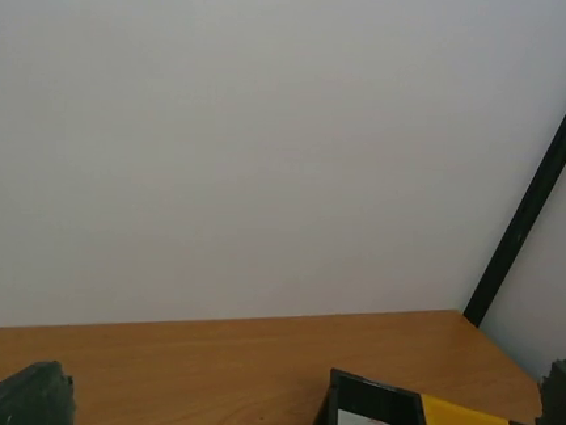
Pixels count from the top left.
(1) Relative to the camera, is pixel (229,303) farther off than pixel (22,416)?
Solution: Yep.
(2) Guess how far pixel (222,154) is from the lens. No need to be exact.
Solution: 26 inches.
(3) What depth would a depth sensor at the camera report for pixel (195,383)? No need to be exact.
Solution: 26 inches.
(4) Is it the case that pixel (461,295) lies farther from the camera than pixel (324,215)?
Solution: Yep.
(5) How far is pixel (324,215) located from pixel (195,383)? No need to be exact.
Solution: 12 inches.
